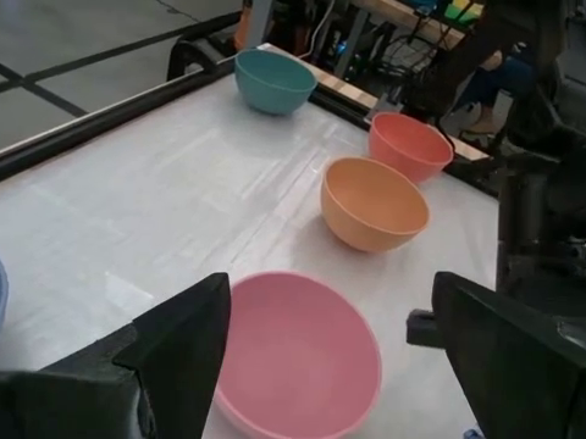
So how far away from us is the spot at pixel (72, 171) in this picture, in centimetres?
roughly 48.9 cm

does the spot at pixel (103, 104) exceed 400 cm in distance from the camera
nope

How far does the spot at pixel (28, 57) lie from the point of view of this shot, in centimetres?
roughly 197.6 cm

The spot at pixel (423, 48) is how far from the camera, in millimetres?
roughly 1646 mm

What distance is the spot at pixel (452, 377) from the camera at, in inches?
roughly 17.3 in

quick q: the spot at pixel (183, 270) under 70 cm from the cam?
yep

